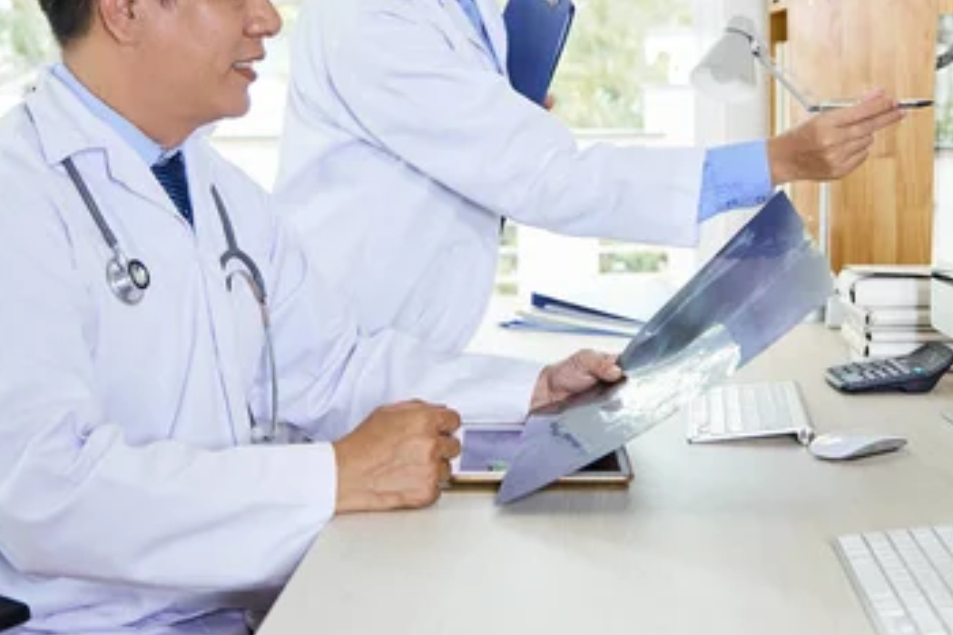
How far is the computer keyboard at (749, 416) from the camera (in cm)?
175.2
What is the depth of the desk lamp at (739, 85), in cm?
218.9
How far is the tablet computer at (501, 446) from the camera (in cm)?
150.8
